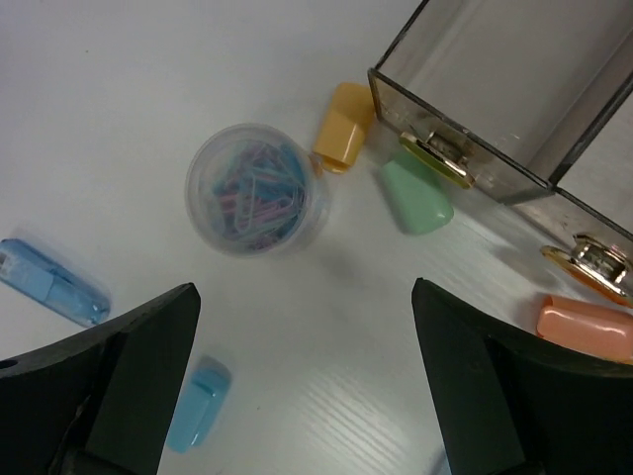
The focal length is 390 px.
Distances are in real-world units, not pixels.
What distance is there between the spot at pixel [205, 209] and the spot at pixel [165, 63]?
roughly 0.112 m
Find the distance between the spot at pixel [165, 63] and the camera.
roughly 0.232 m
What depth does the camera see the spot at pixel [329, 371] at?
roughly 0.218 m
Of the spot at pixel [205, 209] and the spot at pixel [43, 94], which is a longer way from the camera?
the spot at pixel [43, 94]
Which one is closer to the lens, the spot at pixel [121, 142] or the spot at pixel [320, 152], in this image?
the spot at pixel [320, 152]
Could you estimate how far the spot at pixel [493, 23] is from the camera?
roughly 0.201 m
